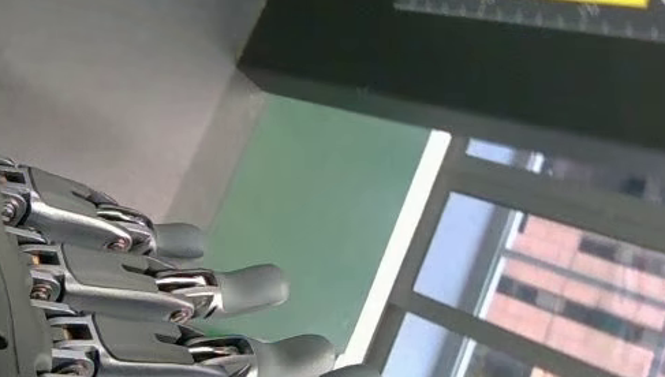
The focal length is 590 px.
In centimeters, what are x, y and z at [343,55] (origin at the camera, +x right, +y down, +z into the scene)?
(0.5, -7.3, 32.2)

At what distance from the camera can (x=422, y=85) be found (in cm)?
29.8

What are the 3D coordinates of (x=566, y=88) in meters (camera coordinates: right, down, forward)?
(0.101, -0.045, 0.270)

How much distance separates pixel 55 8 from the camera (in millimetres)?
244

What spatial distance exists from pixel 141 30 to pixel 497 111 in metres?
0.178

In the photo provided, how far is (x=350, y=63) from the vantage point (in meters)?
0.319

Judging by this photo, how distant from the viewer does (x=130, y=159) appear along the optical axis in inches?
11.92

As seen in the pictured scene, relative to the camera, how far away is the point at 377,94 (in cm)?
30.8

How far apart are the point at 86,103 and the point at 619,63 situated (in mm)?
241

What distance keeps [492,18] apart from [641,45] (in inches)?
2.56

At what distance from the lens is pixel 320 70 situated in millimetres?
325

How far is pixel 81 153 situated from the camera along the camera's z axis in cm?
27.6

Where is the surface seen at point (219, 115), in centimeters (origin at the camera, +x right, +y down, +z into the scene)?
(-6.9, -4.5, 35.2)

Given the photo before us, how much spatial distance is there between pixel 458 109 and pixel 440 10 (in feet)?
0.191

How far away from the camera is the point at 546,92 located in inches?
10.73

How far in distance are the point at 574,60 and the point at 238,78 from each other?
0.608ft

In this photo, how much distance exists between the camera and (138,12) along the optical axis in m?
0.283

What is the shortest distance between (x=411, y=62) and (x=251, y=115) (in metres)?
0.117
